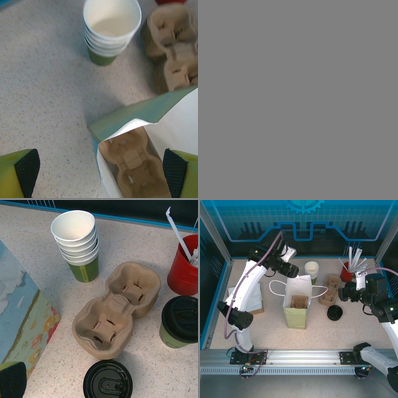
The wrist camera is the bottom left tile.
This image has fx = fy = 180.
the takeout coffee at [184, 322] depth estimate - 0.295 m
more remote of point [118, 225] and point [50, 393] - point [118, 225]
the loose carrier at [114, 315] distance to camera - 0.367 m
